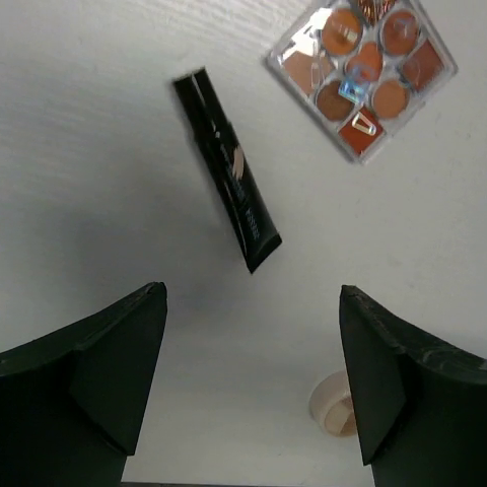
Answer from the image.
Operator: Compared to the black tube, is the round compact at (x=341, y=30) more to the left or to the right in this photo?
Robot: Right.
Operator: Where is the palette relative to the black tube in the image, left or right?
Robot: Right.
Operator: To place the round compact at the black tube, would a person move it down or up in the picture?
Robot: Down.
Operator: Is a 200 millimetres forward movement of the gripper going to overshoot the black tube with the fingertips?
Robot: Yep.
